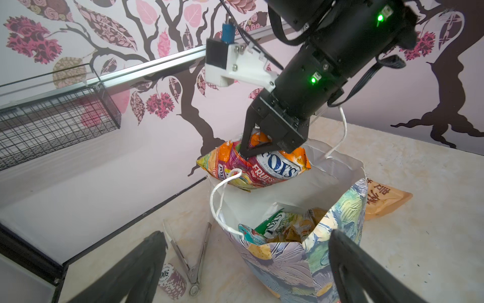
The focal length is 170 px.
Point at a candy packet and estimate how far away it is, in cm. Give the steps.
Location: (268, 168)
Endpoints: (204, 155), (299, 173)
Size in the image = sqrt((299 - 204)**2 + (173 - 155)**2) = 97 px
Actual size ~ 15.0 cm
Distance = focal length * actual size / size in the image = 170 * 15.0 / 97 = 26.3 cm
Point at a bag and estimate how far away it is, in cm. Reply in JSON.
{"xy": [291, 267], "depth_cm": 18.4}
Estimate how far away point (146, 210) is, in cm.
63.6
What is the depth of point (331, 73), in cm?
15.1
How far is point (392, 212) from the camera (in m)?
0.409
